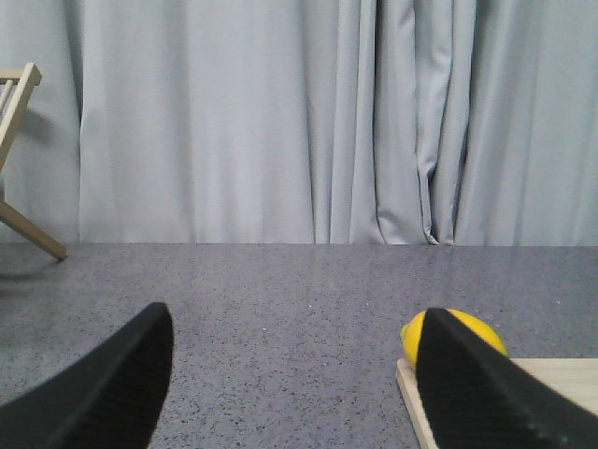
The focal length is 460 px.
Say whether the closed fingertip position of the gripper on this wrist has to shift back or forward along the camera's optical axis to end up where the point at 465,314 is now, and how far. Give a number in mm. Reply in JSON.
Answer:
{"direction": "forward", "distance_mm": 289}

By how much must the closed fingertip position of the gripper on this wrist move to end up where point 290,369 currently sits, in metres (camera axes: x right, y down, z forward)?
(-0.009, 0.127, 0.337)

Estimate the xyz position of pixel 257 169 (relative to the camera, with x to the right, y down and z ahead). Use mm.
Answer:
(-66, -57, 725)

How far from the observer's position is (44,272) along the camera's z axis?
0.640m

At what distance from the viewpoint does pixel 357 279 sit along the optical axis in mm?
642

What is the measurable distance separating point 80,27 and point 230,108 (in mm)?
231

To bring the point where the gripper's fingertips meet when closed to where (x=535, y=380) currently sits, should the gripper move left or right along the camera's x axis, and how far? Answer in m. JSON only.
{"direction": "right", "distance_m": 0.042}

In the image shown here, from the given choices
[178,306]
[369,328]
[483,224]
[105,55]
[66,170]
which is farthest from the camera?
[483,224]

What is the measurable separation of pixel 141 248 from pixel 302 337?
13.43 inches

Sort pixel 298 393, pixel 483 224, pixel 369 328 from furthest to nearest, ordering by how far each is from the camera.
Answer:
pixel 483 224
pixel 369 328
pixel 298 393

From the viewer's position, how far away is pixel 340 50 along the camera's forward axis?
0.657 metres

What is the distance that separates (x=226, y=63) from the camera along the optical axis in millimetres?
679

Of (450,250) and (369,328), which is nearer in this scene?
(369,328)

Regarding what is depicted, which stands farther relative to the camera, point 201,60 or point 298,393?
point 201,60

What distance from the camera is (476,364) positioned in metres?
0.087

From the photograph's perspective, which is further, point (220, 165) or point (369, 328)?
point (220, 165)

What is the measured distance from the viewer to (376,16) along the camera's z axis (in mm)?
651

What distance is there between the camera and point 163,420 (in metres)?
0.387

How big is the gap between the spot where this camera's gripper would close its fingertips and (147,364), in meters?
0.038

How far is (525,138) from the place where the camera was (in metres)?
0.758

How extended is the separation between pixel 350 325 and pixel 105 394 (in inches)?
18.79

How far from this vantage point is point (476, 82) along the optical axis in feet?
2.281

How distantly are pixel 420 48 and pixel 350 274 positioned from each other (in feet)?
1.126

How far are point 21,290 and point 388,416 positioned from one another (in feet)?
1.561

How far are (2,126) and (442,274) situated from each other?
0.598m

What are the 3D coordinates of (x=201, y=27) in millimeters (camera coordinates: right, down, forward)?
(-141, -255, 665)

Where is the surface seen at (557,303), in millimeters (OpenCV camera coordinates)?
(328, 124, 593)
